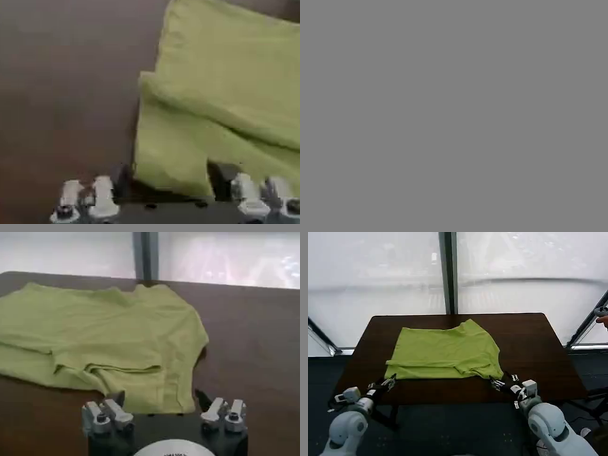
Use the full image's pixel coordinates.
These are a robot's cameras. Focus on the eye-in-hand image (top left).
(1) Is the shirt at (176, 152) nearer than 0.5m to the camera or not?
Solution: Yes
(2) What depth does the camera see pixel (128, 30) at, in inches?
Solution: About 15.4in
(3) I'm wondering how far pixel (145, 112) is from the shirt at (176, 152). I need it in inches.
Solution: About 1.9in
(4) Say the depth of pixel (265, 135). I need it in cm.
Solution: About 28.2cm
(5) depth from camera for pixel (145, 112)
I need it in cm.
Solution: About 28.7cm
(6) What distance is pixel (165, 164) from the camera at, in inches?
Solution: About 9.6in
